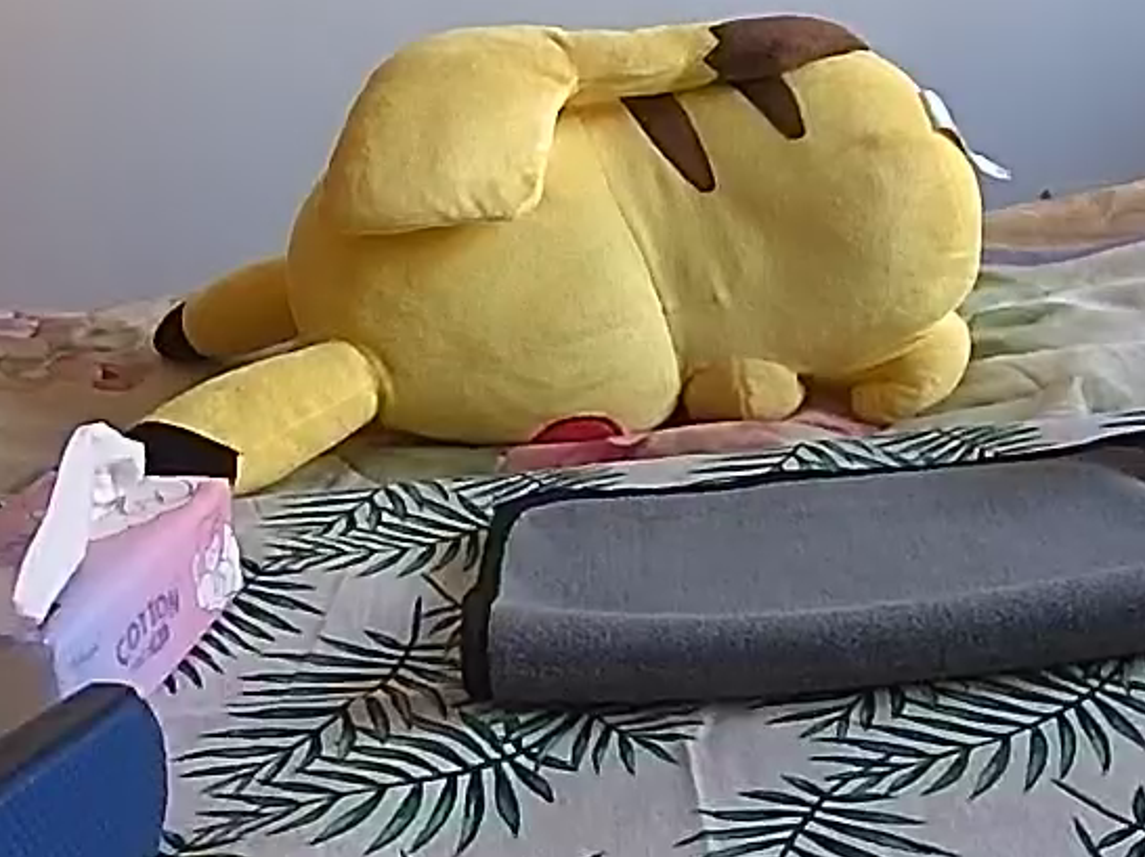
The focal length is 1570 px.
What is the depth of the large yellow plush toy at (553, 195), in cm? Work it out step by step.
Physical span ≈ 20.5 cm
Edge pixels: (536, 29), (577, 416)
Span in pixels = √((577 − 536)² + (416 − 29)²) = 389 px
Depth = focal length × physical span / span in pixels = 1570 × 20.5 / 389 = 82.7 cm
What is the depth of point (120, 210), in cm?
179.0
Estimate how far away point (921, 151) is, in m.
0.81
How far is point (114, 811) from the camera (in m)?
0.12
